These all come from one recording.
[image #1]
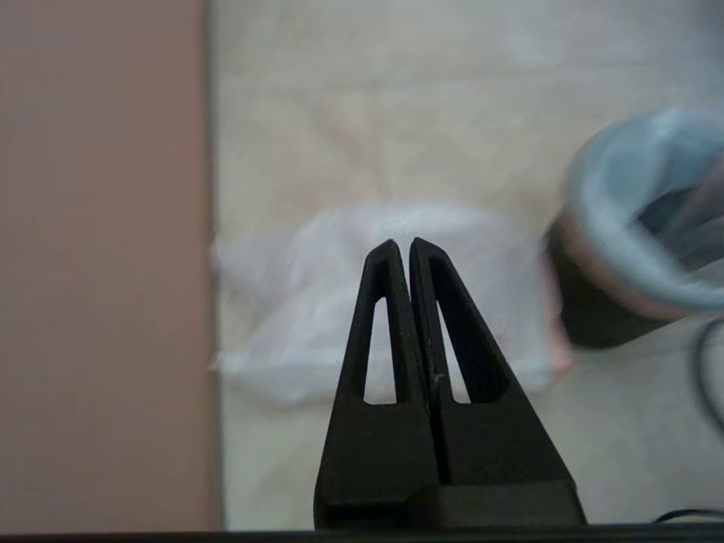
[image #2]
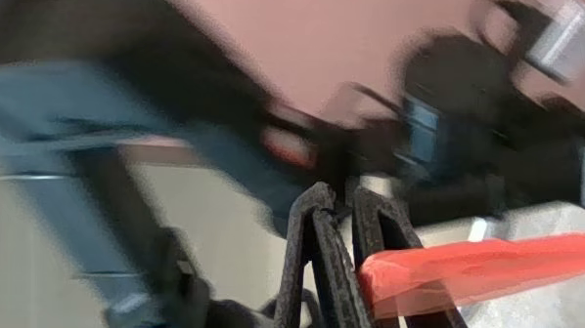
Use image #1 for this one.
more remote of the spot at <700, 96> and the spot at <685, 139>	the spot at <700, 96>
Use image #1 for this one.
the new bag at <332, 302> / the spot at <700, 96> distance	96 centimetres
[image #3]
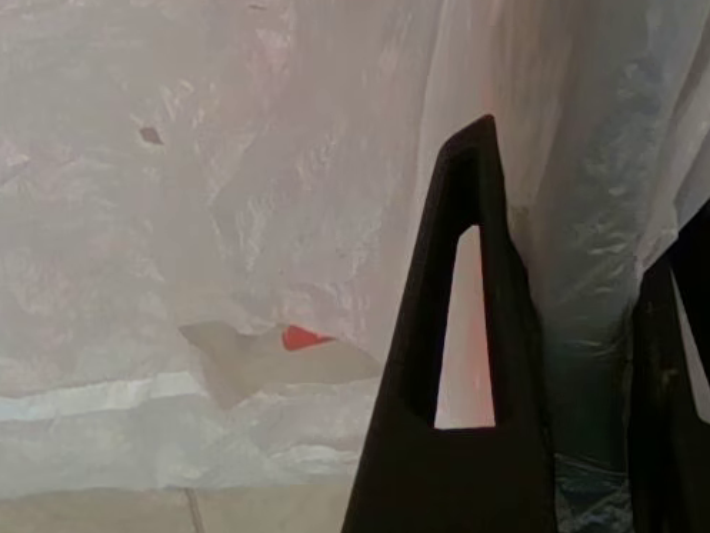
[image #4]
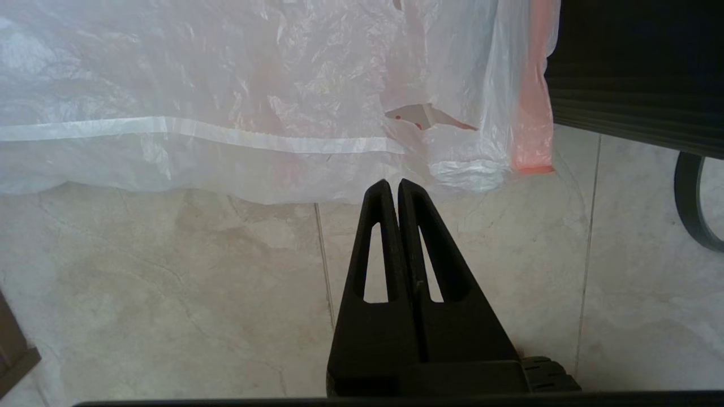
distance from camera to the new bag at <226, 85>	23 centimetres
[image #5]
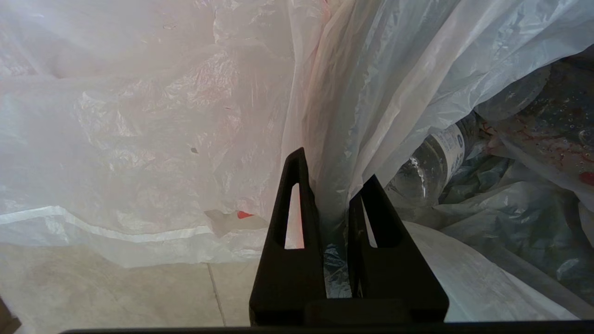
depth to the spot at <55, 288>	45 centimetres
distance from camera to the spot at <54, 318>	47 centimetres
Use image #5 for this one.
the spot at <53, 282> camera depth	44 centimetres
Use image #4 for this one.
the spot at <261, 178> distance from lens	24 centimetres
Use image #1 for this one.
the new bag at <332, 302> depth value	66 centimetres
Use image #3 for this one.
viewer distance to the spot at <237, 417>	29 centimetres
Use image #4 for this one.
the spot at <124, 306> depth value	38 centimetres
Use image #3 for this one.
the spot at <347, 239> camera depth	27 centimetres
